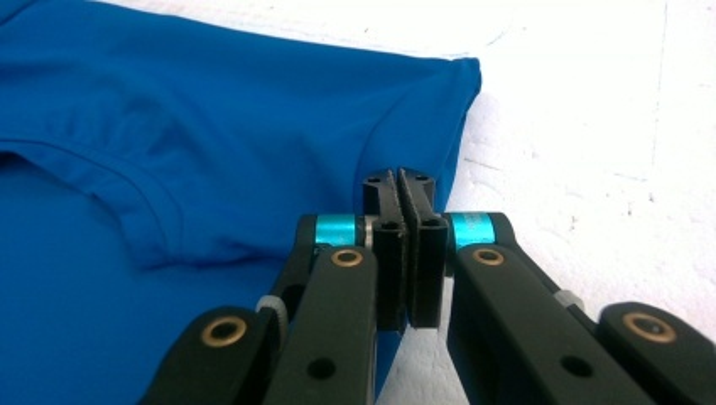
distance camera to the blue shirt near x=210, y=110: 0.180 m.
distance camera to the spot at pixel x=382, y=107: 0.167 m.
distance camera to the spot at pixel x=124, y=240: 0.140 m.
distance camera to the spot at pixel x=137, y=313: 0.115 m.
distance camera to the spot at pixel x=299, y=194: 0.142 m.
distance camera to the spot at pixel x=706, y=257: 0.115 m.
